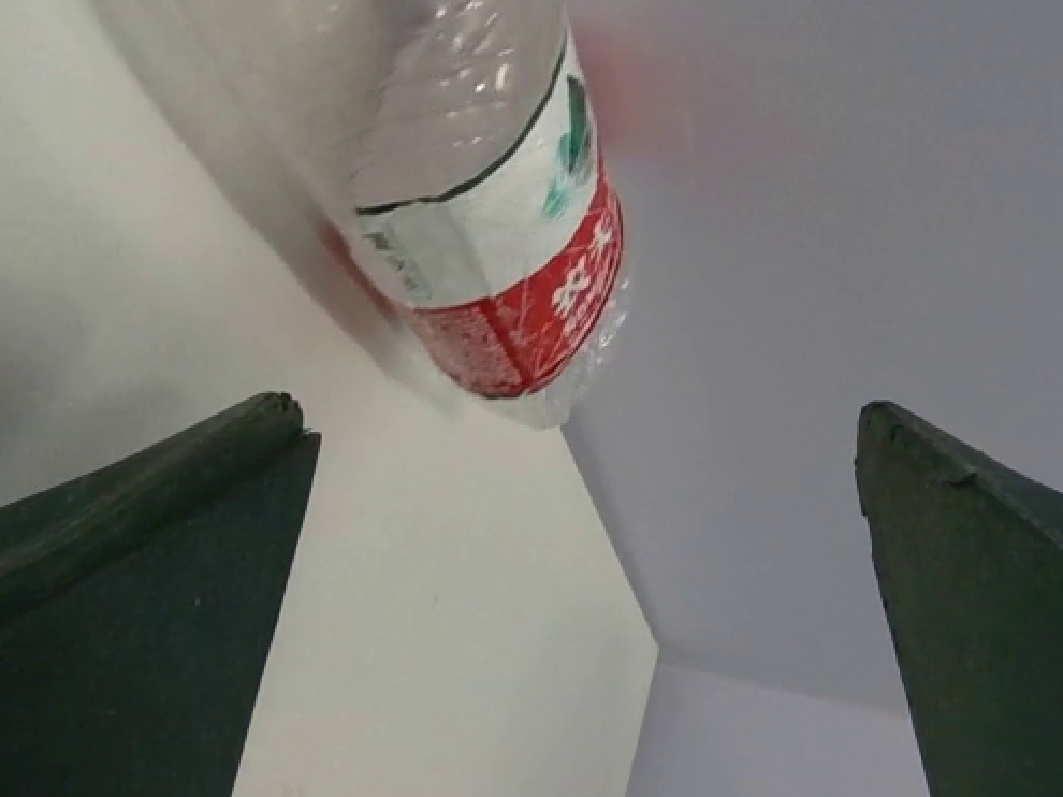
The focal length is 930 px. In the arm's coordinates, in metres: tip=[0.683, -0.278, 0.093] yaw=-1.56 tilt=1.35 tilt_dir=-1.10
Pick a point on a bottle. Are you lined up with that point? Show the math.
Bottle: pixel (464, 192)
Where the gripper would land, going straight down: (208, 363)
Gap right in the picture ≈ 0.020 m
Gap up in the picture ≈ 0.029 m
Picture right, in the arm's axes = (cos(yaw), sin(yaw)) = (cos(-1.56), sin(-1.56)) = (0.011, -1.000)
Picture up, in the arm's axes = (-sin(yaw), cos(yaw)) = (1.000, 0.011)
Move = gap right · picture right + gap up · picture up = 0.020 · (0.011, -1.000) + 0.029 · (1.000, 0.011) = (0.029, -0.020) m
Goal = tip + move = (0.683, -0.278) + (0.029, -0.020) = (0.712, -0.298) m
Distance to move = √(0.029² + (-0.020)²) = 0.035 m
Lined up (within 0.02 m)? 0.035 ≥ 0.02, so no
